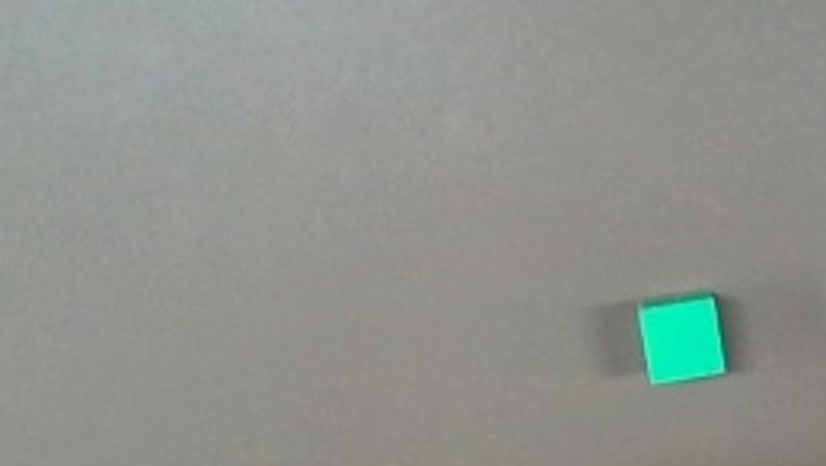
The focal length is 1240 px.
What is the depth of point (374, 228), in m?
0.59
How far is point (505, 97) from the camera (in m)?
0.58
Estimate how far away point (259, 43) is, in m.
0.58
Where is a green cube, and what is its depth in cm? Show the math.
Location: (680, 327)
Edges: (677, 299), (688, 381)
Size in pixels = sqrt((688 - 677)**2 + (381 - 299)**2) = 83 px
Real size ~ 3.9 cm
Distance = focal length * real size / size in pixels = 1240 * 3.9 / 83 = 58.3 cm
